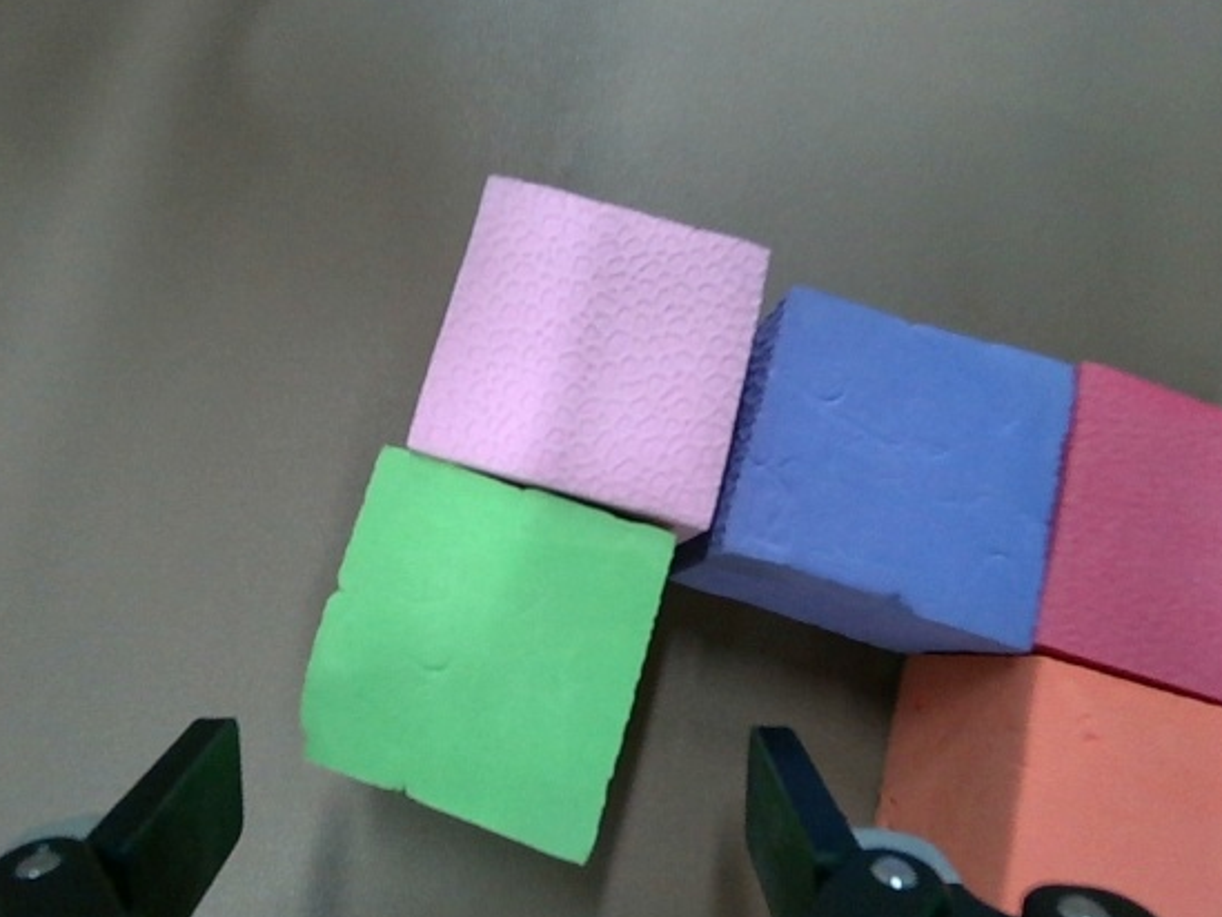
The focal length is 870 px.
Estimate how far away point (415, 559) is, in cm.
16.0
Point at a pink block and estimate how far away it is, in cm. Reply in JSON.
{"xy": [584, 377], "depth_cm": 16.7}
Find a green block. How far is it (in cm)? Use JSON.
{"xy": [486, 628], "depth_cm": 15.8}
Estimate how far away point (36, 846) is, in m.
0.106
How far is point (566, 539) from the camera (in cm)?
16.2
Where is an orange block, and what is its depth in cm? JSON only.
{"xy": [1045, 768], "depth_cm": 15.6}
